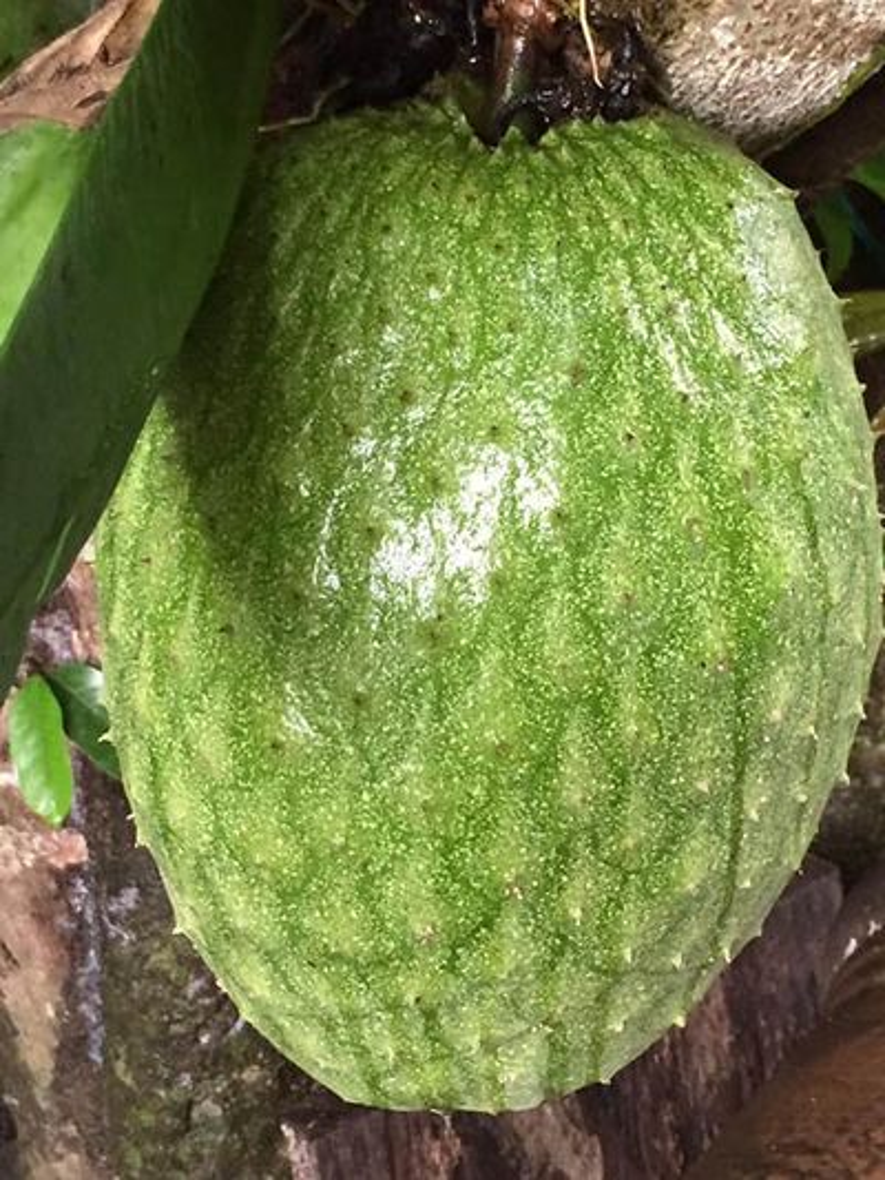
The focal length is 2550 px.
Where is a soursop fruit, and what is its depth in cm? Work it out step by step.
Position in the image: (490, 592)
Opposite edges: (419, 1105), (560, 131)
Size in pixels = sqrt((560 - 419)^2 + (1105 - 131)^2) = 984 px
Real size ≈ 21.2 cm
Distance from the camera = focal length * real size / size in pixels = 2550 * 21.2 / 984 = 54.9 cm
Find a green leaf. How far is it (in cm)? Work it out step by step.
Position in the image: (40, 751)
Opposite edges: (29, 678), (56, 826)
Size in pixels = sqrt((56 - 29)^2 + (826 - 678)^2) = 150 px
Real size ≈ 4.3 cm
Distance from the camera = focal length * real size / size in pixels = 2550 * 4.3 / 150 = 73.1 cm
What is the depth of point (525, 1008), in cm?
56.9
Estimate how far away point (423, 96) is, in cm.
57.8
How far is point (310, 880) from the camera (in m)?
0.555
